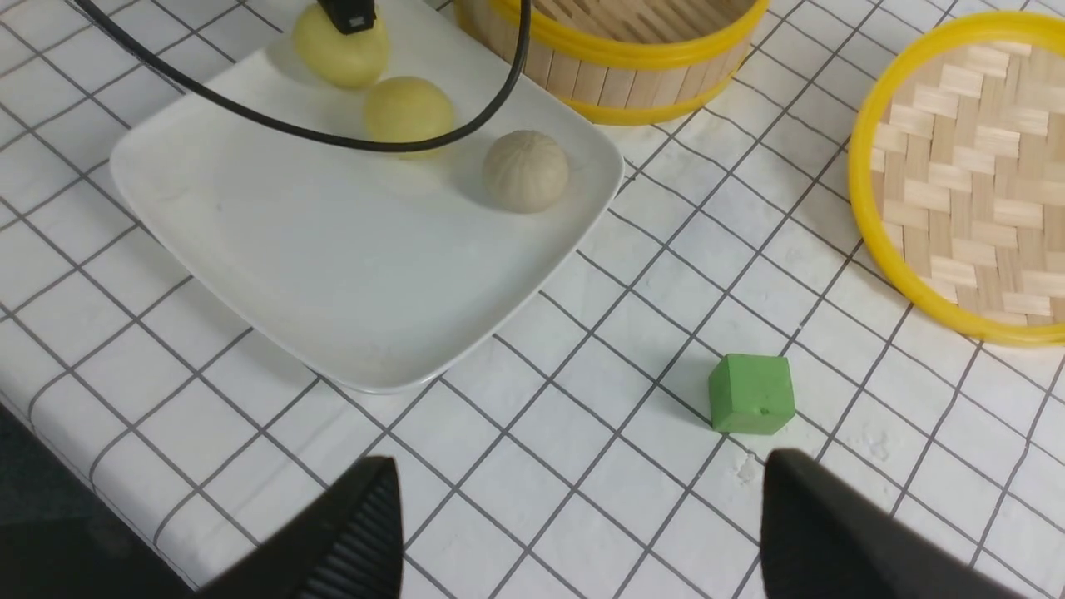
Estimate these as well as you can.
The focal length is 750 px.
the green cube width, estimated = 1.7 inches
